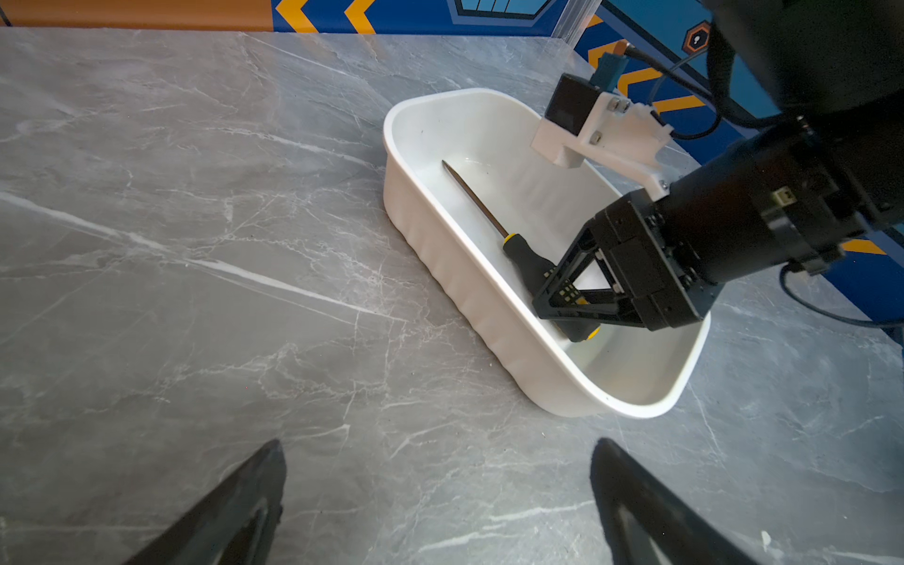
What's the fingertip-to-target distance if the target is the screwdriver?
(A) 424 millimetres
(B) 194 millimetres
(B) 194 millimetres
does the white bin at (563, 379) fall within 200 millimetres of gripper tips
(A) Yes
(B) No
(A) Yes
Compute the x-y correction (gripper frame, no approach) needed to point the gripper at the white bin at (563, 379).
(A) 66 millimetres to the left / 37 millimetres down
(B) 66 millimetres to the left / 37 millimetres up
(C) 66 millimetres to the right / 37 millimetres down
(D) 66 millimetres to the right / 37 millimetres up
(C) 66 millimetres to the right / 37 millimetres down
